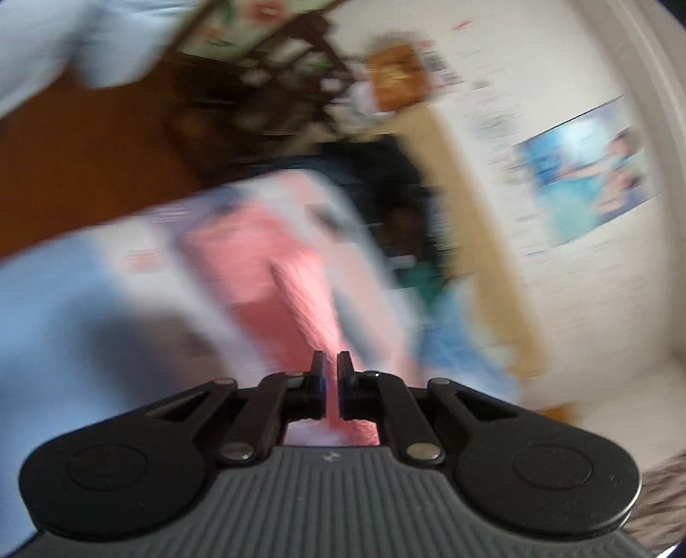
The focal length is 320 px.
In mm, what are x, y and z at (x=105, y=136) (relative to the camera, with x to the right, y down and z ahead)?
(-943, -593, 969)

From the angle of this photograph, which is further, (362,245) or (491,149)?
(491,149)

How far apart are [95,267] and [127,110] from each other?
1258 millimetres

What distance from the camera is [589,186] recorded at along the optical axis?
168.6 cm

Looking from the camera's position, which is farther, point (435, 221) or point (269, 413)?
point (435, 221)

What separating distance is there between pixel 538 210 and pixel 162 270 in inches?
91.09

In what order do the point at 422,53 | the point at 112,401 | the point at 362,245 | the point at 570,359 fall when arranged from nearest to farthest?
the point at 112,401, the point at 362,245, the point at 422,53, the point at 570,359

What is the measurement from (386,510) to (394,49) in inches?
79.58

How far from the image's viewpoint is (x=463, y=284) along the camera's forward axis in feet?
6.124

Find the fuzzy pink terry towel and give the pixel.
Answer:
[275,262]

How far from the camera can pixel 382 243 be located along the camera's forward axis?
1.184m

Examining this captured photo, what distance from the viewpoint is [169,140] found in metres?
1.275

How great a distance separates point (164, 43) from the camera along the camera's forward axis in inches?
40.27

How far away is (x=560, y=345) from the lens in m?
2.185

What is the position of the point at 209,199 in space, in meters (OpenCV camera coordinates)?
(-0.231, -0.150, 0.552)

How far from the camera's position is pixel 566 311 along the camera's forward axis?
82.08 inches

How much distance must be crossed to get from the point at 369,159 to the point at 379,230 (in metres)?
0.282

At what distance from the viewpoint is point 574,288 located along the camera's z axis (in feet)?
6.579
